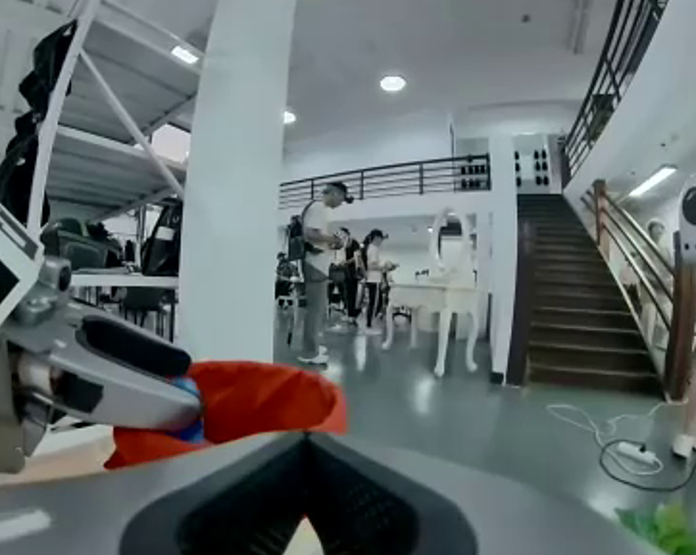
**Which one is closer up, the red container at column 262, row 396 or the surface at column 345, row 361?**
Going with the red container at column 262, row 396.

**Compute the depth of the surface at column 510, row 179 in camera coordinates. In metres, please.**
It's roughly 2.27 m from the lens.

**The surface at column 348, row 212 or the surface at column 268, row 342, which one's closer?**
Looks like the surface at column 268, row 342.

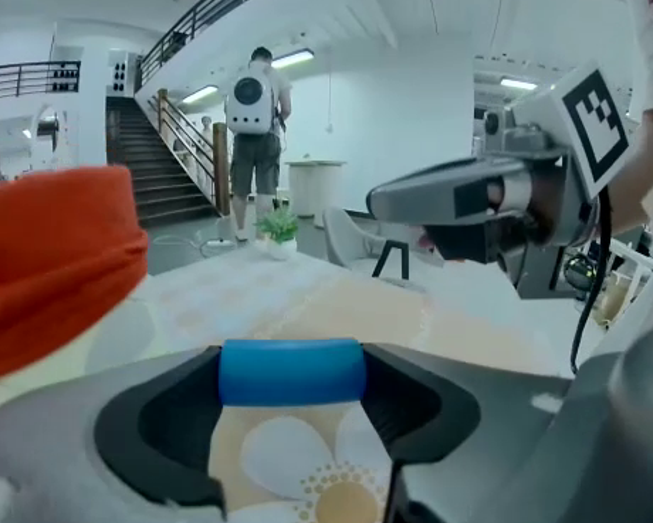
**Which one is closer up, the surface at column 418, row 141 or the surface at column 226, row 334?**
Going with the surface at column 226, row 334.

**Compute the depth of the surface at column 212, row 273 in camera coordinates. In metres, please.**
It's roughly 0.35 m from the lens.

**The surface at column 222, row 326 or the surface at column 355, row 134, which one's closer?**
Looks like the surface at column 222, row 326.

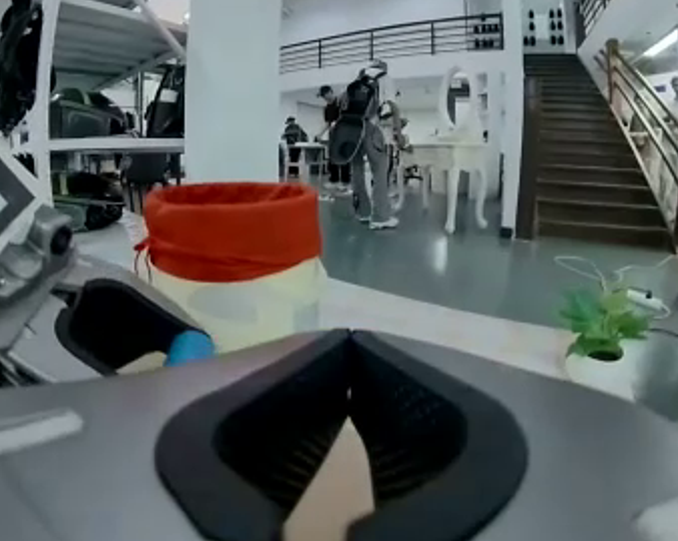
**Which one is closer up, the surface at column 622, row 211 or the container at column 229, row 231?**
Going with the container at column 229, row 231.

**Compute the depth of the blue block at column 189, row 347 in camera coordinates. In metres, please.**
It's roughly 0.19 m from the lens.

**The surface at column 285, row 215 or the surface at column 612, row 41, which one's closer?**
Looks like the surface at column 285, row 215.

